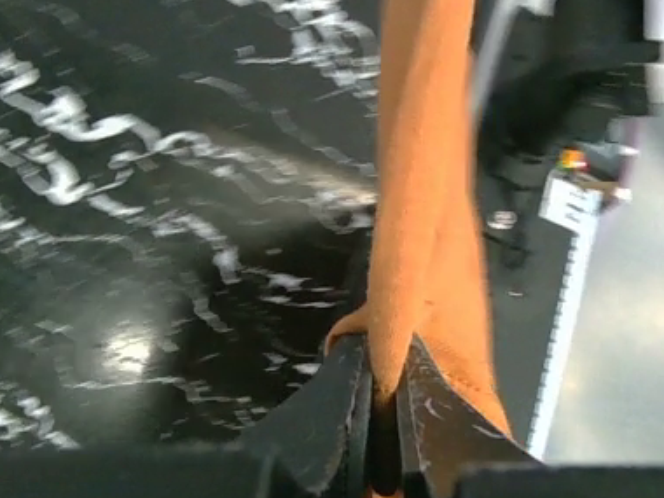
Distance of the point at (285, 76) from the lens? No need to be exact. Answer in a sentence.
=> The camera is 0.47 meters from the point at (285, 76).
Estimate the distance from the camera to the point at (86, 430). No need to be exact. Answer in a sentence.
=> I'd estimate 0.38 meters.
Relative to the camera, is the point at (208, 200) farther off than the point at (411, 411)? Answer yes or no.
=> yes
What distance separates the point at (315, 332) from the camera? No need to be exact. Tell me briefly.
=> 0.44 meters from the camera.
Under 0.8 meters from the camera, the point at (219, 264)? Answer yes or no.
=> yes
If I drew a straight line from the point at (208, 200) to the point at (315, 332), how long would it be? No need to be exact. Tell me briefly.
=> Looks like 0.11 meters.
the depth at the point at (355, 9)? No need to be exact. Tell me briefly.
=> 0.50 meters, roughly.
